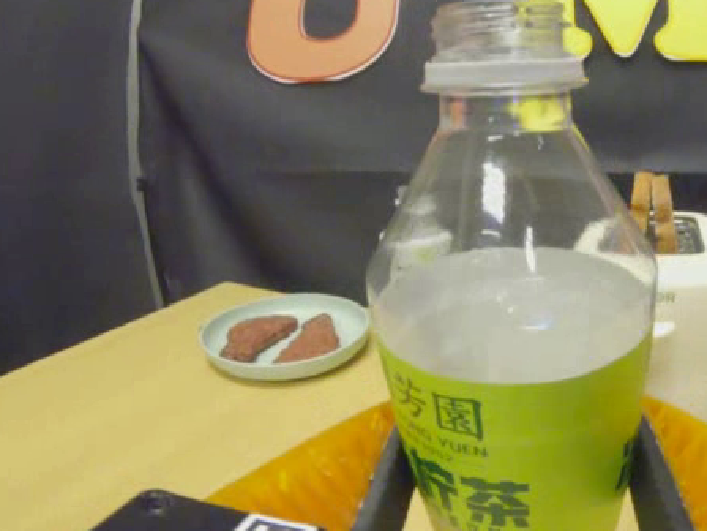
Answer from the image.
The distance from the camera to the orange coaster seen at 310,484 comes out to 4.4 inches.
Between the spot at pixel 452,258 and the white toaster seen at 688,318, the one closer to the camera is the spot at pixel 452,258.
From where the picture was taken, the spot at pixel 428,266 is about 4.0 inches away.
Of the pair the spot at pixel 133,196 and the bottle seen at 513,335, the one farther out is the spot at pixel 133,196.
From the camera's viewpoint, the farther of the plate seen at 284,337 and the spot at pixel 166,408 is the plate seen at 284,337.
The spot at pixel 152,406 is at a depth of 19.1 inches.
